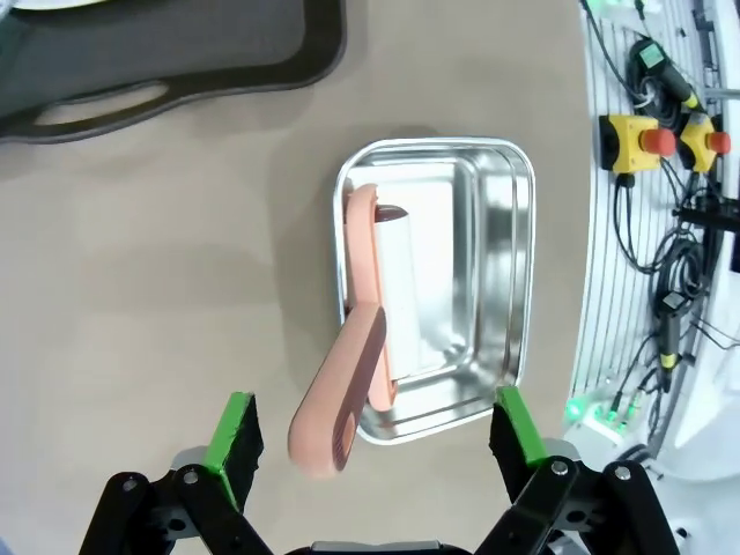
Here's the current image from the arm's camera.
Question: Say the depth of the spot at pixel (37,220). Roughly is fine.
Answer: 201 mm

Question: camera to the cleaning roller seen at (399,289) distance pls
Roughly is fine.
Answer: 242 mm

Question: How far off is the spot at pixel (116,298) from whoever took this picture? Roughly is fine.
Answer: 232 mm

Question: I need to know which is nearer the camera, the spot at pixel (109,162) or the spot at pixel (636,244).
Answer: The spot at pixel (109,162)

